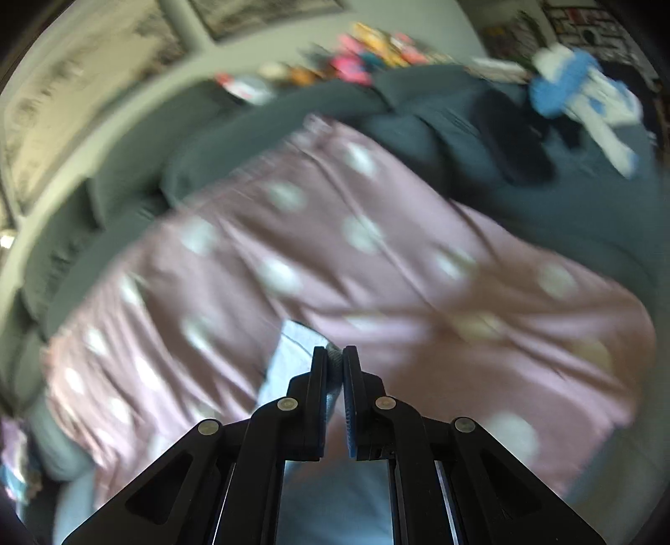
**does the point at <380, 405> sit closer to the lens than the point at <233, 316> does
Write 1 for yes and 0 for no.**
1

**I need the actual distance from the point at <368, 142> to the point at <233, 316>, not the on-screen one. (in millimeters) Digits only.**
510

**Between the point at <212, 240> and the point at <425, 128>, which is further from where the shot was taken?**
point at <425, 128>

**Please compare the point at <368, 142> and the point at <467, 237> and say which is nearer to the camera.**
point at <467, 237>

